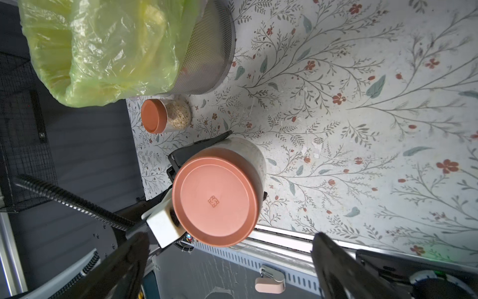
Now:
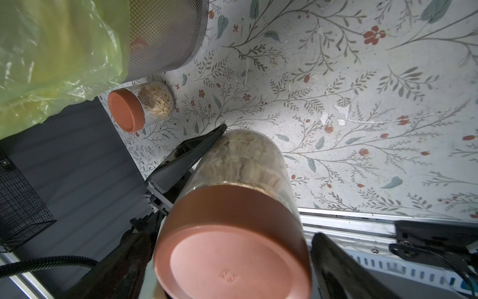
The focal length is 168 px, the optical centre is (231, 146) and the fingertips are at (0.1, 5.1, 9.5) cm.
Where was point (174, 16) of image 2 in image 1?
[209, 60]
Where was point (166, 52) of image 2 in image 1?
[197, 81]
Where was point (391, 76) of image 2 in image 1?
[350, 127]
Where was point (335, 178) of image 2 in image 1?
[310, 203]
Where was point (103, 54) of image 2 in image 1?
[167, 71]
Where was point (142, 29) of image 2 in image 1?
[188, 63]
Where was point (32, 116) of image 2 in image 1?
[109, 97]
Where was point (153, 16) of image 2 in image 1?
[196, 57]
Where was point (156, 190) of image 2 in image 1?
[175, 163]
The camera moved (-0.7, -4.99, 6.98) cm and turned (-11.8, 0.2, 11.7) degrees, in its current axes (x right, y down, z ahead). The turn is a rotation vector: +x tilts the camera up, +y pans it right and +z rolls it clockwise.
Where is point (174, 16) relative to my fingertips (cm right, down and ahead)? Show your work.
Same point in image 1: (209, 60)
Lens distortion: small
With the camera's turn undone = (209, 60) rotated by (11.8, -0.2, -11.7) degrees = (182, 18)
Disparity in x = 182 - 174 = 8 px, too small to triangulate
Estimated depth ~ 22.9 cm
Right of the camera ~ -7.7 cm
Down from the camera ~ -16.6 cm
Offset = (right, down, depth) - fingertips = (-7.7, -16.6, 22.9) - (0.1, 5.1, 9.5) = (-7.8, -21.7, 13.4) cm
If I closed now, would that point be between the fingertips? no
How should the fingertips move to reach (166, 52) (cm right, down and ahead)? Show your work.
Same point in image 1: (197, 81)
Lens distortion: small
With the camera's turn undone = (197, 81) rotated by (11.8, -0.2, -11.7) degrees = (175, 47)
Disparity in x = 175 - 166 = 9 px, too small to triangulate
Estimated depth ~ 25.7 cm
Right of the camera ~ -9.9 cm
Down from the camera ~ -13.4 cm
Offset = (right, down, depth) - fingertips = (-9.9, -13.4, 25.7) - (0.1, 5.1, 9.5) = (-10.0, -18.5, 16.2) cm
If I closed now, would that point be between the fingertips? no
